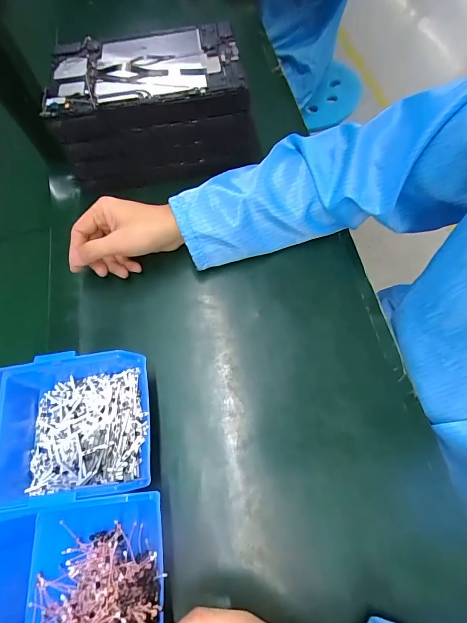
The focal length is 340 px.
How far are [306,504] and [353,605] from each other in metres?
0.081

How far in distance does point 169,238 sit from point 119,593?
1.091 ft

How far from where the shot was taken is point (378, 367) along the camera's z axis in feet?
1.228

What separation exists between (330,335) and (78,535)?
0.321m

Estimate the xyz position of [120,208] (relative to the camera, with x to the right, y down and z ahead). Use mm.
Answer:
(-128, -117, 387)

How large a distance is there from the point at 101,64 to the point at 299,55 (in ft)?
1.739

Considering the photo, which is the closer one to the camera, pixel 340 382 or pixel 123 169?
pixel 340 382

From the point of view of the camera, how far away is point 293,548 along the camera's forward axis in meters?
0.313

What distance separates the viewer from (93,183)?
1.566 feet

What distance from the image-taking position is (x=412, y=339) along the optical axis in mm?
398

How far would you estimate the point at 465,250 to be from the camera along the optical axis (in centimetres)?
31.6

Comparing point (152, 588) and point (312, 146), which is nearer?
point (152, 588)

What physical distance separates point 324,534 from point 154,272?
0.330 meters

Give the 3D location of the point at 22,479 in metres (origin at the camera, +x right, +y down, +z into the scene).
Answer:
(-0.206, 0.164, 0.334)

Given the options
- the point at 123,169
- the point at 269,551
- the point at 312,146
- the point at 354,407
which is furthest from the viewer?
the point at 123,169

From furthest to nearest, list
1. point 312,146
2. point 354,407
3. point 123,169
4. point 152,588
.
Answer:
point 123,169, point 312,146, point 354,407, point 152,588

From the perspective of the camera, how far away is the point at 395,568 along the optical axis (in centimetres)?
30.6

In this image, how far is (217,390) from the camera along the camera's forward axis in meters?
0.377

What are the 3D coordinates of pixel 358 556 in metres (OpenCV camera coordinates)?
(0.113, 0.222, 0.309)

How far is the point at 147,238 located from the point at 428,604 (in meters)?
0.436

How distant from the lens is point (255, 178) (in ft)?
1.278

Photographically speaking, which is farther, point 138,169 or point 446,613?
point 138,169

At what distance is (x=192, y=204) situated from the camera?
15.31 inches
